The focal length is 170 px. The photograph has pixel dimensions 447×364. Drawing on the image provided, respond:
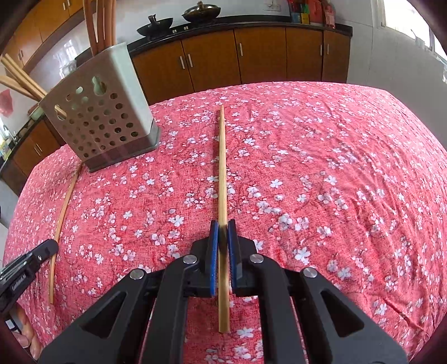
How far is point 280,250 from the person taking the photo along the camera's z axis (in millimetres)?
115

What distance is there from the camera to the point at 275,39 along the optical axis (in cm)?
95.0

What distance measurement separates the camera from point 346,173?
14.5cm

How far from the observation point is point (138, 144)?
0.204m

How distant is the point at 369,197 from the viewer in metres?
0.123

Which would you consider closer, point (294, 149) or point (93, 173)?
point (294, 149)

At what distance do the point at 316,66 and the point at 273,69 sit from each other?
0.442m

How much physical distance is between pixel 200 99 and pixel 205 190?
20.3 cm

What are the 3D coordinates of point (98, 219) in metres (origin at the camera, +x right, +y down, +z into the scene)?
(-0.142, 0.042, 0.156)

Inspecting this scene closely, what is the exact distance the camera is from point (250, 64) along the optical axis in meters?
1.112

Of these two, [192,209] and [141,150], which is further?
[141,150]

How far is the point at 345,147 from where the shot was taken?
16.7 cm

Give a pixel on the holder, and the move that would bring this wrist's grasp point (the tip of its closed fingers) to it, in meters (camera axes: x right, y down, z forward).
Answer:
(101,111), offset (-0.144, -0.118, 0.023)

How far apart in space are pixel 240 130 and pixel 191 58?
46.38 inches

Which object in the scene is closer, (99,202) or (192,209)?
(192,209)

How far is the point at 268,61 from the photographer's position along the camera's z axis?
43.25 inches

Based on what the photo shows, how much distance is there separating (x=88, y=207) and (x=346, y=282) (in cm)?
27.9

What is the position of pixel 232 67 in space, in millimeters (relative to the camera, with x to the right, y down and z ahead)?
(70, -881, 1114)
